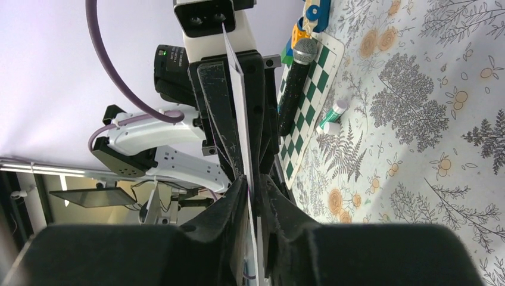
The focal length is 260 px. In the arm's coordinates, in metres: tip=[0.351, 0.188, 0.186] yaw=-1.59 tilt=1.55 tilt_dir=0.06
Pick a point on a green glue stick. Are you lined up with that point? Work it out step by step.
Green glue stick: pixel (339, 107)
Where the gripper would land, going straight down: (497, 205)
Gap right in the picture: about -0.122 m
Gap up in the picture: about 0.205 m
Picture right, in the arm's axes = (cos(yaw), sin(yaw)) = (cos(-1.59), sin(-1.59)) = (-0.019, -1.000)
Picture up, in the arm's axes = (-sin(yaw), cos(yaw)) = (1.000, -0.019)
Move = gap right * picture right + gap up * picture up = -0.122 * (-0.019, -1.000) + 0.205 * (1.000, -0.019) = (0.207, 0.118) m
Target = tip + move = (0.351, 0.188) + (0.207, 0.118) = (0.558, 0.306) m
Length of the move = sqrt(0.207^2 + 0.118^2) = 0.238 m
Lined up (within 0.02 m)? 0.238 >= 0.02, so no
